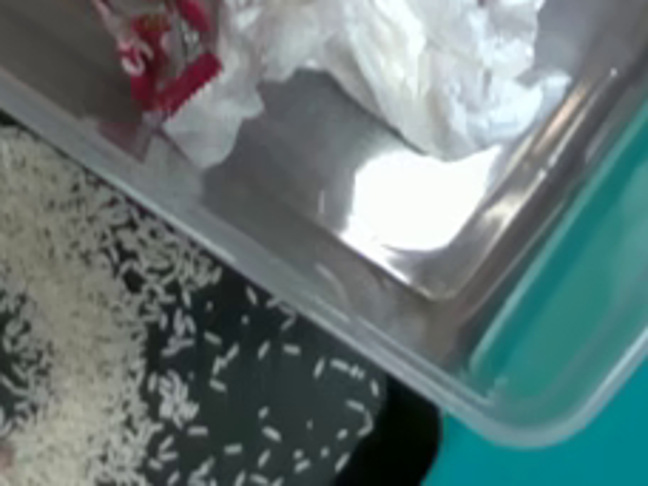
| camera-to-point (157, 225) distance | 12.2 inches |
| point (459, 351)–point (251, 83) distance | 4.5 inches |
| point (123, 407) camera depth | 12.5 inches |
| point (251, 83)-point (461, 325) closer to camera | Point (251, 83) |
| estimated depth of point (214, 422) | 12.7 inches |
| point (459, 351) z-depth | 12.4 inches |
